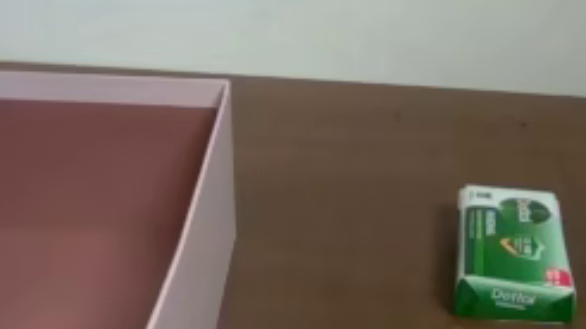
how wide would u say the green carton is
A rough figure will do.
52mm, roughly.
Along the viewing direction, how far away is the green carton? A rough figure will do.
374mm from the camera.
